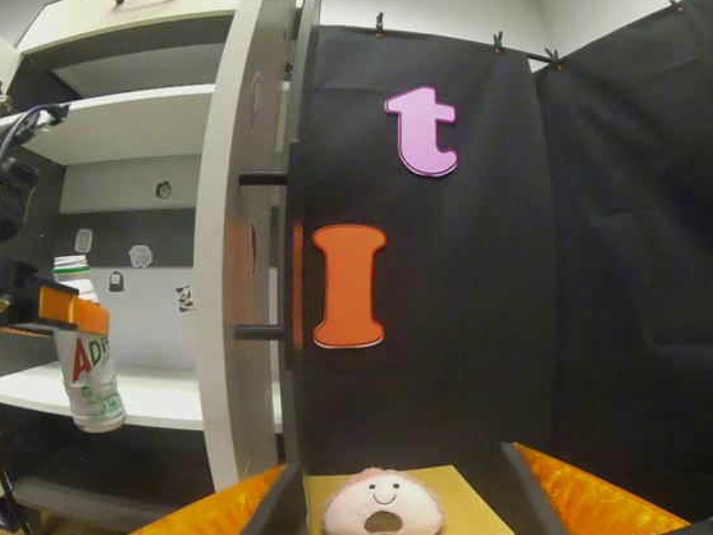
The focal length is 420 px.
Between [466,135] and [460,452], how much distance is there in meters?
1.007

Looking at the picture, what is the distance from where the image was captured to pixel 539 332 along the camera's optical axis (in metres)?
1.037

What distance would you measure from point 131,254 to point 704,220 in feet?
4.117

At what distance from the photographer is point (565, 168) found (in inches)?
42.00

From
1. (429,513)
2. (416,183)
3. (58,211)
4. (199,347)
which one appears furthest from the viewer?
(416,183)

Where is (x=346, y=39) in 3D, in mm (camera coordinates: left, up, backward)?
(45, 781, -1055)

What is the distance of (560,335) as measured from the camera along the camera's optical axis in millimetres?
1052

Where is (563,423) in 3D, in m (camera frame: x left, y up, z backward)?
(-0.599, -0.512, -1.000)

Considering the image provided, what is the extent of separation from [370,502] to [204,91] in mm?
792

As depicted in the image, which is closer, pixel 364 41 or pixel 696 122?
pixel 696 122

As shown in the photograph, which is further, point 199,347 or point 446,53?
point 446,53

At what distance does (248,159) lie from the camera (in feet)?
0.878

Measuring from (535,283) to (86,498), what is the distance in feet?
3.890

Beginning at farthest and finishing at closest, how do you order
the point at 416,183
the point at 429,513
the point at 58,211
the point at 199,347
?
the point at 416,183 → the point at 58,211 → the point at 429,513 → the point at 199,347

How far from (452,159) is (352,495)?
3.098ft

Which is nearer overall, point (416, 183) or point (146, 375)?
point (146, 375)

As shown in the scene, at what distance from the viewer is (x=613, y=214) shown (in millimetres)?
928

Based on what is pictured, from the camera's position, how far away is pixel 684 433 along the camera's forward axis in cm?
67.6

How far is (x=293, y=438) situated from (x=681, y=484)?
0.991 metres

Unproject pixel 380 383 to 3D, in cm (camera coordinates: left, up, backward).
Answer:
(-5.8, -32.6, -97.8)

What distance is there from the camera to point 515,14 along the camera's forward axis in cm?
172.9

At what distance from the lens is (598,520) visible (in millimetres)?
74

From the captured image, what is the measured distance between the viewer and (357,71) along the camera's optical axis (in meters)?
1.044
